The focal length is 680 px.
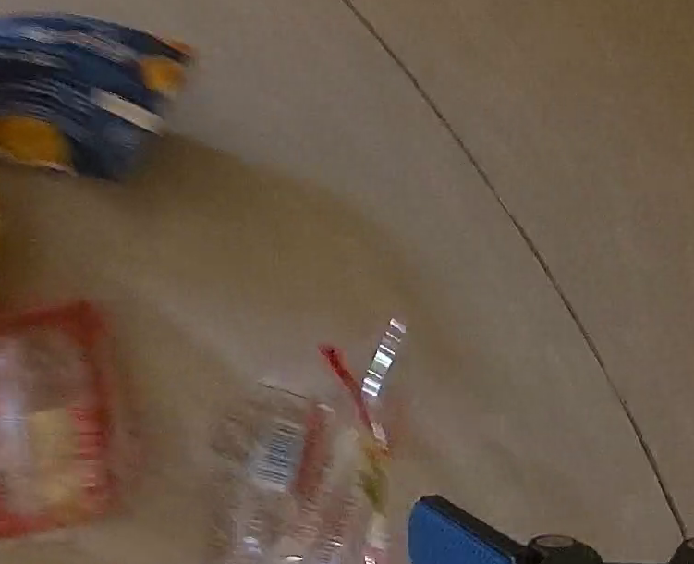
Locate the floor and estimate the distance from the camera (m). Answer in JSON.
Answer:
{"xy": [399, 167], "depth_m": 0.281}

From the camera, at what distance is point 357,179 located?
27.5 centimetres

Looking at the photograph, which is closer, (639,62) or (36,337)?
(36,337)

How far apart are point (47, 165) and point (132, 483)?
12.3cm

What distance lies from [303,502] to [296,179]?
0.405ft

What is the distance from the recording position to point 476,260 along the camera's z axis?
0.28 meters

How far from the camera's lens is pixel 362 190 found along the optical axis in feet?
0.90

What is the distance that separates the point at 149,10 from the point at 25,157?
0.09m

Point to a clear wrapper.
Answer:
[298, 500]

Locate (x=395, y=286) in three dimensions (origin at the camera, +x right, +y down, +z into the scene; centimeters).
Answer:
(1.9, 0.1, 26.8)

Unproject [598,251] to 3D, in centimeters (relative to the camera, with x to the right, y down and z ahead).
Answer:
(11.5, -1.5, 29.7)

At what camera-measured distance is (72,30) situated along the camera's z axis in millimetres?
212

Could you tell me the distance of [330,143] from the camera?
27.5 cm

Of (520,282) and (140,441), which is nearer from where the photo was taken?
(140,441)

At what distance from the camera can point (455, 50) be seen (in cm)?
30.3

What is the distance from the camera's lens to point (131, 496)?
22.7 cm

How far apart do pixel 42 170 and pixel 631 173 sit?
266 mm

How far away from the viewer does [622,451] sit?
280 mm

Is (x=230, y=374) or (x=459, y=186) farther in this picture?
(x=459, y=186)
